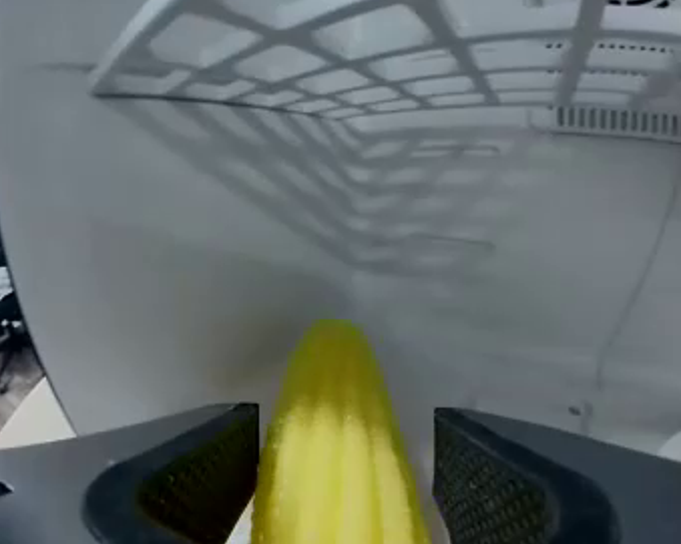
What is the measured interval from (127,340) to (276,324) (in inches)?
3.32

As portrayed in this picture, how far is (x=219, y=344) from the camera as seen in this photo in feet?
0.479

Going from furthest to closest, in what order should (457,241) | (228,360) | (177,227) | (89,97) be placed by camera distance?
(457,241)
(228,360)
(177,227)
(89,97)

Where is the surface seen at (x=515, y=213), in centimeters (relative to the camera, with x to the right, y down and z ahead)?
(10.2, -3.3, 16.0)

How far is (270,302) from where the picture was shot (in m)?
0.172

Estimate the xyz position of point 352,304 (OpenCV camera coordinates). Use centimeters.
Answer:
(1.0, 2.5, 23.7)

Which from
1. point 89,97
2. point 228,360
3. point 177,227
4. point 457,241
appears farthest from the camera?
point 457,241

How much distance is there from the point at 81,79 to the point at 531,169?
0.704 ft

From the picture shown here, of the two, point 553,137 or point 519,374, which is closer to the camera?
point 553,137

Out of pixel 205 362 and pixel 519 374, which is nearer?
pixel 205 362

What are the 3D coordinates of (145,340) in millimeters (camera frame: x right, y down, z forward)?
(-83, 30, 115)

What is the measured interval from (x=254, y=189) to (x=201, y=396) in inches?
4.28

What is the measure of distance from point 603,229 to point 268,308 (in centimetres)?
19.3

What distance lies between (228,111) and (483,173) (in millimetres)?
145

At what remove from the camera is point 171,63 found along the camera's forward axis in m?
0.080

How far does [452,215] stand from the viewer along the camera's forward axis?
18.2 cm

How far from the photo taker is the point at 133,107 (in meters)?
0.096

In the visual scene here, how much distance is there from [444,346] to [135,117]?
213 mm

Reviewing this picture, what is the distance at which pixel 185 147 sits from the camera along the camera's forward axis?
11.8 centimetres

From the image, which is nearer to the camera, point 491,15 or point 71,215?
point 71,215

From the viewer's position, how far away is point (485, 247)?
0.175 metres

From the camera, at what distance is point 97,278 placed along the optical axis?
9.8cm

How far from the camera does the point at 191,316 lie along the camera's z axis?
13.2cm
